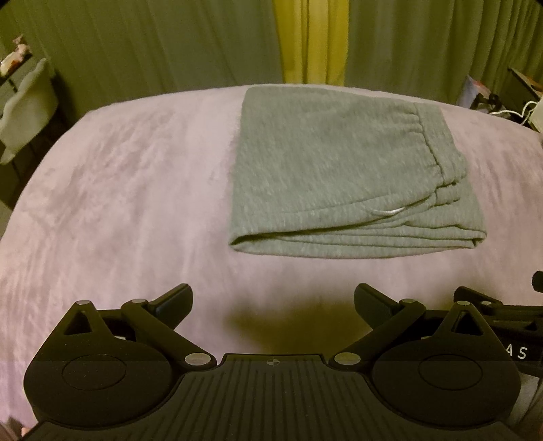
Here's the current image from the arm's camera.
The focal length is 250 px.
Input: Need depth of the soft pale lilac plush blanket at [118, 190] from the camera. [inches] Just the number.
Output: 14.4
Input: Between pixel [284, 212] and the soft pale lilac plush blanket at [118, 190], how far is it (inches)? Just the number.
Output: 11.4
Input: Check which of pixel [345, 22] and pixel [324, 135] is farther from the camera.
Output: pixel [345, 22]
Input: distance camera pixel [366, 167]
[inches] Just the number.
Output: 11.8
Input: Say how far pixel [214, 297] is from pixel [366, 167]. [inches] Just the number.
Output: 9.5
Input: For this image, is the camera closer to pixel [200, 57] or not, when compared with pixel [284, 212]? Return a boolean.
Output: false
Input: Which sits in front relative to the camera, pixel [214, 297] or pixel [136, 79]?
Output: pixel [214, 297]
